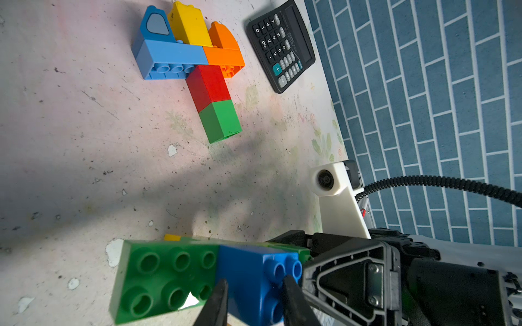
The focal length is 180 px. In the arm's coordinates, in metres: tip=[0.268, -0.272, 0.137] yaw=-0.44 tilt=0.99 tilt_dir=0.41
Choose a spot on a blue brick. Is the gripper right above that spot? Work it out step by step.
Blue brick: pixel (248, 270)
Where the gripper would land: (254, 278)
Error right in the picture ≈ -0.005 m
Error up in the picture ≈ 0.004 m
Picture right, in the arm's axes = (cos(yaw), sin(yaw)) = (cos(-0.44), sin(-0.44)) = (0.905, -0.426)
Picture up, in the arm's axes = (-sin(yaw), cos(yaw)) = (0.426, 0.905)
Move = error right × picture right + error up × picture up = -0.005 × (0.905, -0.426) + 0.004 × (0.426, 0.905) = (-0.003, 0.006) m
Target = tip + move = (0.268, -0.272) + (-0.003, 0.006) = (0.265, -0.266) m
Distance to move = √((-0.003)² + 0.006²) = 0.007 m
Lined up (within 0.02 m)? 0.007 < 0.02, so yes
